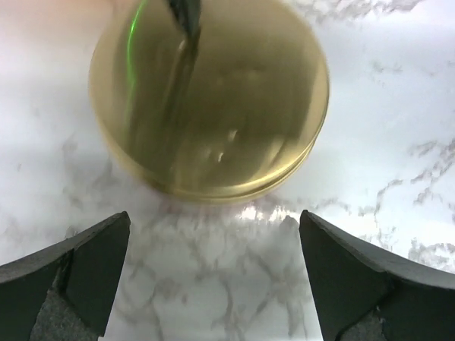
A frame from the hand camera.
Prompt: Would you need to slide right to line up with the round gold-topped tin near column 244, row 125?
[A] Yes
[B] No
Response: A

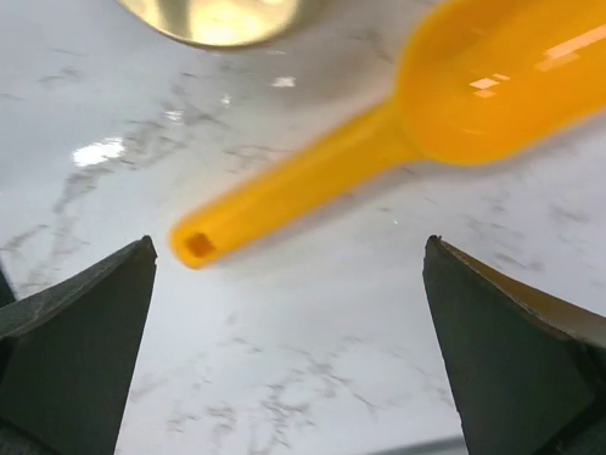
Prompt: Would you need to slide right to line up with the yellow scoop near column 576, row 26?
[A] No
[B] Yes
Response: B

